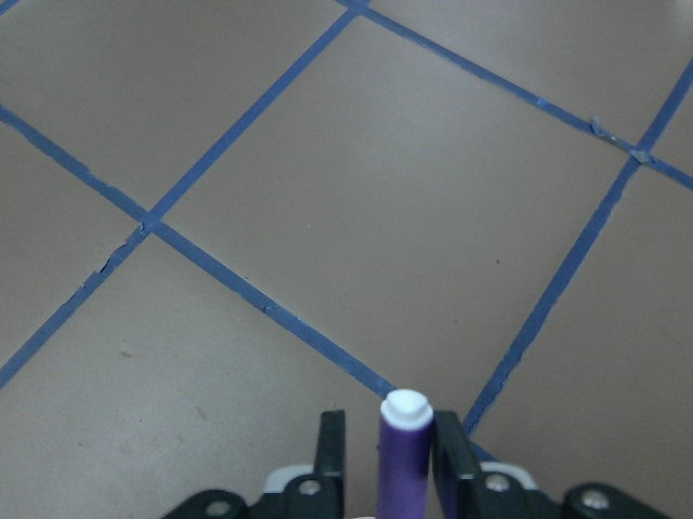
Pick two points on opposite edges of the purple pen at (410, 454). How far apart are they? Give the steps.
Real size ~ 1.5 cm
Endpoints: (379, 453), (429, 455)
Size in the image = sqrt((429 - 379)**2 + (455 - 453)**2) = 50 px
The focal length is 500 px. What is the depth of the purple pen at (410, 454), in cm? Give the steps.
Distance = focal length * real size / size in the image = 500 * 1.5 / 50 = 15.0 cm
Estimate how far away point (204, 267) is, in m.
0.327
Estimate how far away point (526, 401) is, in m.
0.294
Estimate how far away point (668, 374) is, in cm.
29.9
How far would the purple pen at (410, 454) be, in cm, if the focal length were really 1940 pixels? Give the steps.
Distance = focal length * real size / size in the image = 1940 * 1.5 / 50 = 58.2 cm
